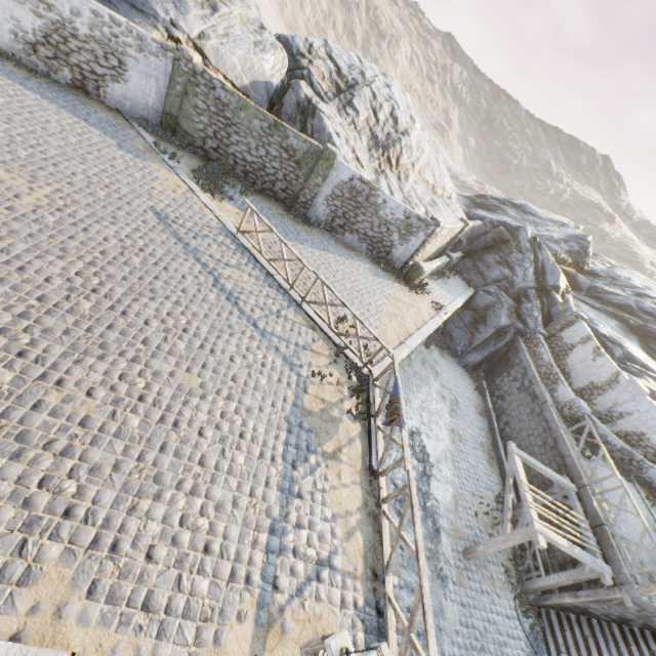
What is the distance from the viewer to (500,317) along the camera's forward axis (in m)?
20.8

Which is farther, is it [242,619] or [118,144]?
[118,144]

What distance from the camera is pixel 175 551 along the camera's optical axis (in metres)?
4.87

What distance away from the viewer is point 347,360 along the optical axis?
10.1 metres

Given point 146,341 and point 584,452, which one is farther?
point 584,452

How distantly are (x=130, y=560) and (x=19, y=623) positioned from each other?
1131mm

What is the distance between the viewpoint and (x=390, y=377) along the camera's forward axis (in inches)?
356

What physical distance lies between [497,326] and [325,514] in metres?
18.3

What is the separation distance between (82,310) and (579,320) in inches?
917

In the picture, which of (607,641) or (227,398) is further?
(607,641)

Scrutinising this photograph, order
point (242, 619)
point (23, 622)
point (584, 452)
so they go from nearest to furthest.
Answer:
point (23, 622), point (242, 619), point (584, 452)

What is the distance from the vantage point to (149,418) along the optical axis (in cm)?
593

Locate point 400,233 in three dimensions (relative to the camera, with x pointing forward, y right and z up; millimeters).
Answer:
(15961, 3516, 4614)

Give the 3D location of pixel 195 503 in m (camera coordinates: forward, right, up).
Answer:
(5.41, -2.19, -2.90)

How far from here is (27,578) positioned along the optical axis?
13.0 ft

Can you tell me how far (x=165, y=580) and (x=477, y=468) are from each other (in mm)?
14383

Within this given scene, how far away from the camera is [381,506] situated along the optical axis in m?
7.00

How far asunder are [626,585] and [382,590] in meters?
9.69

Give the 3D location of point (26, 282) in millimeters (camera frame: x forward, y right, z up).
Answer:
(6434, -5921, 895)

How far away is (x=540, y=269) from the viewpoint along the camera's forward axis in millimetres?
22250

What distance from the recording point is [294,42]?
18656mm

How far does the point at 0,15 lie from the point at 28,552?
54.2ft

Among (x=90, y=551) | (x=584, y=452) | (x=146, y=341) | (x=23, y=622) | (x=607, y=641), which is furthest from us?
(x=584, y=452)
